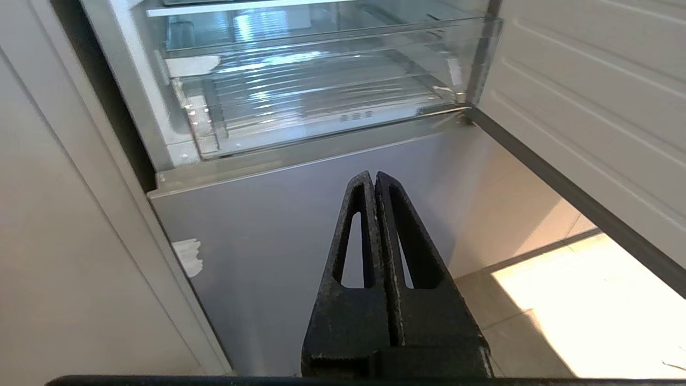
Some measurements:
[request] So how far away from us is point <152, 110> in this picture? Answer in metres.
[reply] 0.483 m.
[request] depth check: point <523, 301> vs point <50, 112>, which is farther
[reply] Point <523, 301>.
[request] When you look at this photo, can you tell me which of the two, point <313, 208> or point <163, 45>, is positioned farther away from the camera that took it?
[reply] Point <313, 208>.
[request] How far away does point <470, 76> sit from the point where this was shot? Answer in metres.
[reply] 0.546 m.
